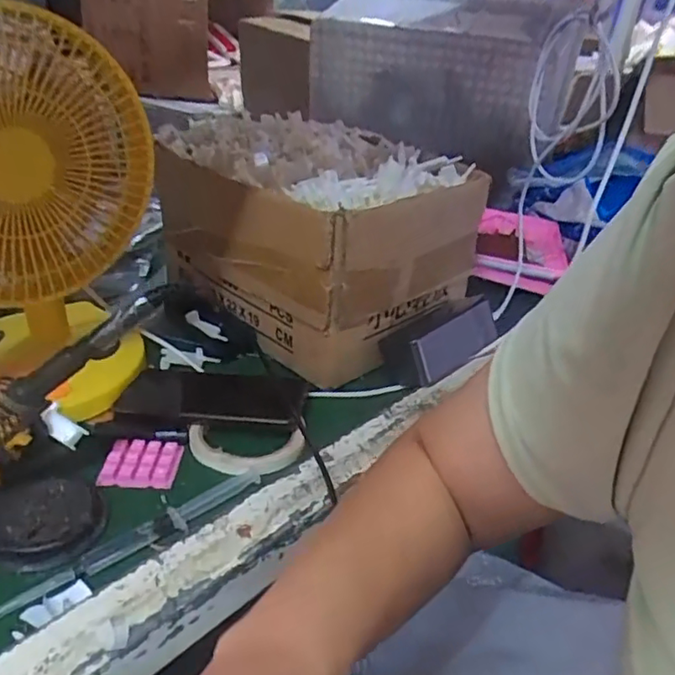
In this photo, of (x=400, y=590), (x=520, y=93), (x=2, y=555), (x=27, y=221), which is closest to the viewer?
(x=400, y=590)

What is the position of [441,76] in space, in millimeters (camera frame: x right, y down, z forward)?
(182, -458, 1061)

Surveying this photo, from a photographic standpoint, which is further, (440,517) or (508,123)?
(508,123)

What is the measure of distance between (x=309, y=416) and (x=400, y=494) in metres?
0.24

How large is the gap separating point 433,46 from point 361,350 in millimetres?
716

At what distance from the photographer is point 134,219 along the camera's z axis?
53.0cm

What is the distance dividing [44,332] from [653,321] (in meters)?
0.57

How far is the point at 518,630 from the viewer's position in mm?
715

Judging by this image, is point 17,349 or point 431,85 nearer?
point 17,349

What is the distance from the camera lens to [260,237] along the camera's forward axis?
55.1cm

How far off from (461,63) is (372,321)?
52.4 centimetres

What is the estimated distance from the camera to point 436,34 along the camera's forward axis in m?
1.07

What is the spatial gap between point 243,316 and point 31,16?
33.0 cm

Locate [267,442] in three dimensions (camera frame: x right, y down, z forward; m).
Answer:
(-0.062, 0.093, 0.531)

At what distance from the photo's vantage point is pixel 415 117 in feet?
3.50

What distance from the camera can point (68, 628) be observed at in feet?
1.18

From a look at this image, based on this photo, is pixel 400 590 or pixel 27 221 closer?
pixel 400 590

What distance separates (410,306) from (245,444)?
0.732 ft

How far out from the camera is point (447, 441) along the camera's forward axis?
38.7cm

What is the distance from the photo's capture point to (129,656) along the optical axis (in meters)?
0.36

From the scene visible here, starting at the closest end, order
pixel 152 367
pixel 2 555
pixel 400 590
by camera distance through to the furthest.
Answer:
pixel 400 590 → pixel 2 555 → pixel 152 367

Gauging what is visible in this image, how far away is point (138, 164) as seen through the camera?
0.51m

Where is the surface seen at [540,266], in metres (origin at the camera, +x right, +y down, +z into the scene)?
(0.256, -0.089, 0.761)
